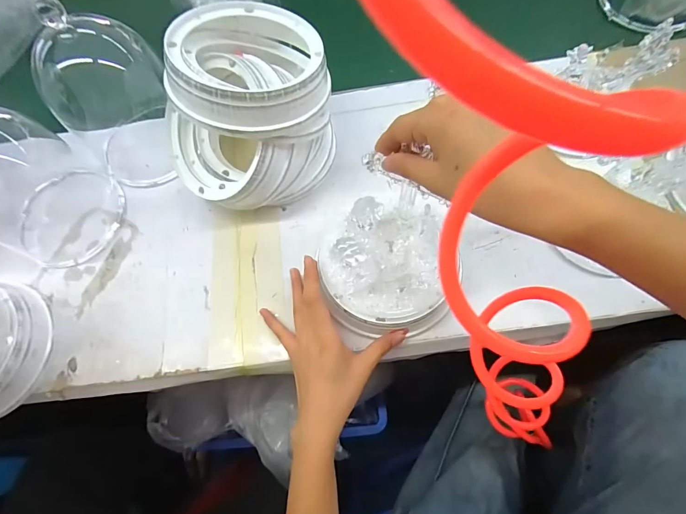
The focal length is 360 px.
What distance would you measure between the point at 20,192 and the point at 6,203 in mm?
26

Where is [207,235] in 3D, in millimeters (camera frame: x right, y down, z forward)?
(-161, -24, 434)

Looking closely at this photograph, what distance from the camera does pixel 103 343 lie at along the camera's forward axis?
15.55 inches

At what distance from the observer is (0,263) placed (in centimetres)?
44.2

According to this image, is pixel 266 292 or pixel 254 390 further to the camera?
pixel 254 390

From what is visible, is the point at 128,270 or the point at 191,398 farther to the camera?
the point at 191,398

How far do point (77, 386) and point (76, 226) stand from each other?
19.1cm

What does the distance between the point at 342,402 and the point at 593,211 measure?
0.24m

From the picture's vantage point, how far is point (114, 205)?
458mm

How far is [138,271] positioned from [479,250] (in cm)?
38.9

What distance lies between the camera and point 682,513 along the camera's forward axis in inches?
12.35

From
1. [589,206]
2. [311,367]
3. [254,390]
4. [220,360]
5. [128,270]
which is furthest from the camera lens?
[254,390]

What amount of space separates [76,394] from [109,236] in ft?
0.59

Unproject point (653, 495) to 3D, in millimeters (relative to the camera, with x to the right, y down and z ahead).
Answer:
(293, 227, 329)

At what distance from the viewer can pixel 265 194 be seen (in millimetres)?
383

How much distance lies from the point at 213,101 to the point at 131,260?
0.23 meters

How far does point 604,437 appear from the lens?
0.38 m

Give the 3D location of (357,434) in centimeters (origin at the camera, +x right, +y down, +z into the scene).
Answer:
(2.6, 33.1, 66.0)

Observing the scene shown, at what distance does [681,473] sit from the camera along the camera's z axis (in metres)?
0.32

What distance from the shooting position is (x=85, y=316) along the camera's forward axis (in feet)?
1.34

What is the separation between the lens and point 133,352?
38.8 cm

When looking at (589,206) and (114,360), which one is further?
(114,360)

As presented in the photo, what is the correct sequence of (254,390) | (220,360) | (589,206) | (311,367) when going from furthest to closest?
(254,390), (220,360), (311,367), (589,206)
